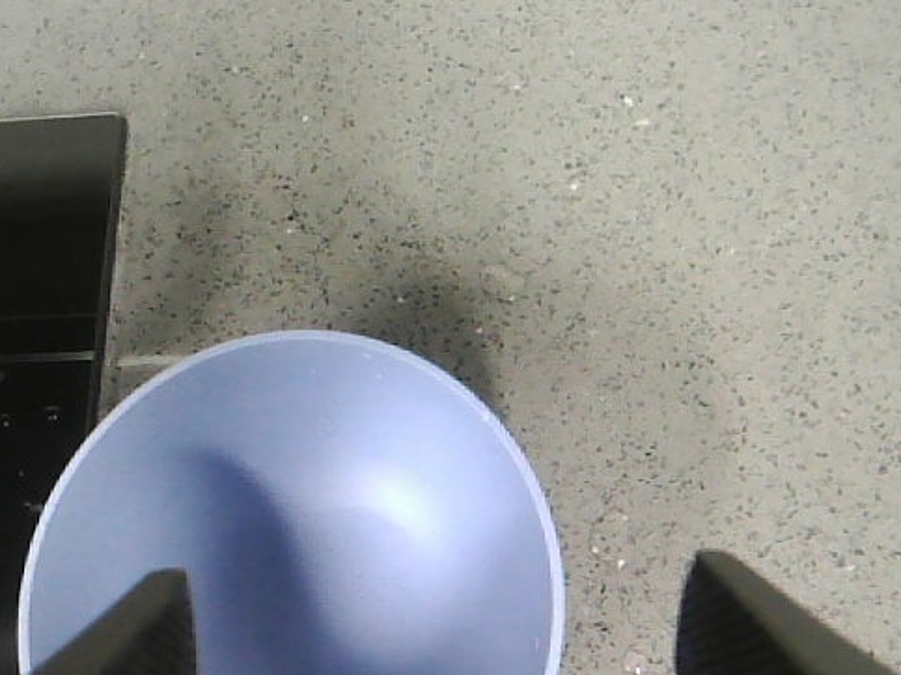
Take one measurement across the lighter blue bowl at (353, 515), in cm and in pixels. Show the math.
True size ≈ 15.0 cm
Edge pixels: (23, 589), (562, 589)
Size in pixels = 562 − 23 = 539 px
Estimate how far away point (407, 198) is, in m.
0.363
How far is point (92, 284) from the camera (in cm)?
36.4
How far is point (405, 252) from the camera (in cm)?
35.6
